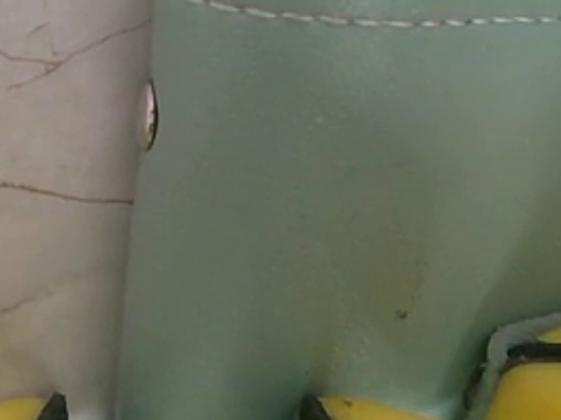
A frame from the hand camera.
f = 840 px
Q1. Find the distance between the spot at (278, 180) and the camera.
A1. About 77mm

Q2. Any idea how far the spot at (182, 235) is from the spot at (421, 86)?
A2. About 26mm

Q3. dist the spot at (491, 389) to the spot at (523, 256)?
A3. About 16mm

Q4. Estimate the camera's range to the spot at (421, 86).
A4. About 78mm

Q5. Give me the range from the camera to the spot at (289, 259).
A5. About 82mm

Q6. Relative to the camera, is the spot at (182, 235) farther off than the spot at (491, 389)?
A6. No

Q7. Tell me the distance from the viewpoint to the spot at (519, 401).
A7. About 98mm

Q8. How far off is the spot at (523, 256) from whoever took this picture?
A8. About 100mm

